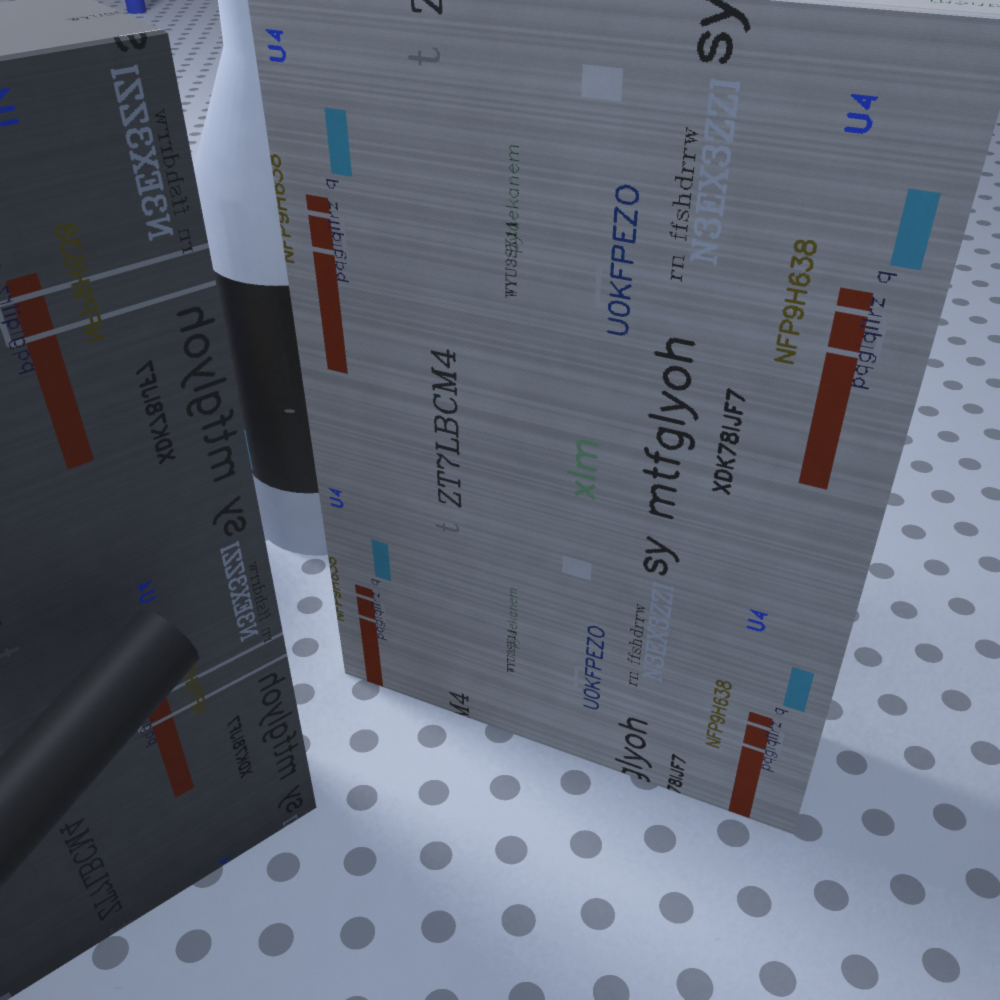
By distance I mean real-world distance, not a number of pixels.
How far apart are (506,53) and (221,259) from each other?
0.21 m

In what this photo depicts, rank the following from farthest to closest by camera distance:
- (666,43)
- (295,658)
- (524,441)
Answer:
(295,658)
(524,441)
(666,43)

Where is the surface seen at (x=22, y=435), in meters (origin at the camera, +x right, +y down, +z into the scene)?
(-0.117, -0.016, 0.247)

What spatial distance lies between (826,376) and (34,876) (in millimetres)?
284

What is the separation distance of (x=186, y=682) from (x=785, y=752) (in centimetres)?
20.9

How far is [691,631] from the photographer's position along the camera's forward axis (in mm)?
349

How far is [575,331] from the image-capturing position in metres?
0.30

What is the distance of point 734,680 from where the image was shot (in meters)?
0.35

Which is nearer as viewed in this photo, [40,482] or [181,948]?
[40,482]

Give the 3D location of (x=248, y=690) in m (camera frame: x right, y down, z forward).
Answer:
(-0.085, 0.064, 0.340)

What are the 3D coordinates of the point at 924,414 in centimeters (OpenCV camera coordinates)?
(26.1, -5.3, 62.1)

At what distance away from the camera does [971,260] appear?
2.623 ft

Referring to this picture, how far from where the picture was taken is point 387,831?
38.8cm

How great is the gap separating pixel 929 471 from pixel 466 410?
0.35m

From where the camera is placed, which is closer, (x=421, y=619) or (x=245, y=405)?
(x=421, y=619)

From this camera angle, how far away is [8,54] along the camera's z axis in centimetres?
20.8

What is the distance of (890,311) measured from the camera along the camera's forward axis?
0.844 ft

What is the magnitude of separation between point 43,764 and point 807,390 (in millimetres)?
221

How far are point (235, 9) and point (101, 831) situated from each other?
0.988 feet

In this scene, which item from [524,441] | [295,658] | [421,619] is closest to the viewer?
[524,441]

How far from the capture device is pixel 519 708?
0.41m

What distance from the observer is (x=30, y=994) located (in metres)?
0.34
